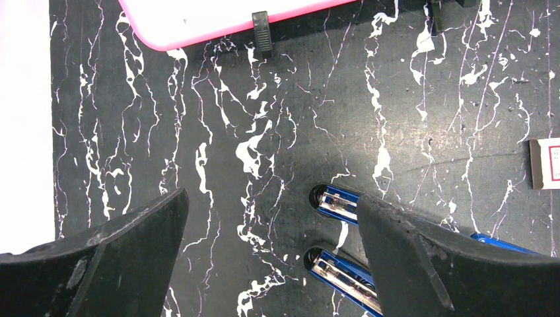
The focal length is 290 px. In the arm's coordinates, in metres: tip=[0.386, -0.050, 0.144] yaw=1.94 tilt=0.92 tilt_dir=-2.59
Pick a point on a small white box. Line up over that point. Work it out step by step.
Small white box: pixel (545, 146)
Going straight down, the gripper lands at: (304, 183)
Gap right in the image ≈ 0.185 m
Gap up in the image ≈ 0.030 m
Image right, in the arm's axes = (cos(yaw), sin(yaw)) = (cos(1.94), sin(1.94)) = (-0.361, 0.933)
Image up, in the arm's axes = (-sin(yaw), cos(yaw)) = (-0.933, -0.361)
Move = gap right × image right + gap up × image up = 0.185 × (-0.361, 0.933) + 0.030 × (-0.933, -0.361) = (-0.095, 0.162) m
Target = tip + move = (0.386, -0.050) + (-0.095, 0.162) = (0.291, 0.112) m
Distance to move = √((-0.095)² + 0.162²) = 0.188 m
Lined up already (within 0.02 m)? 0.188 ≥ 0.02, so no
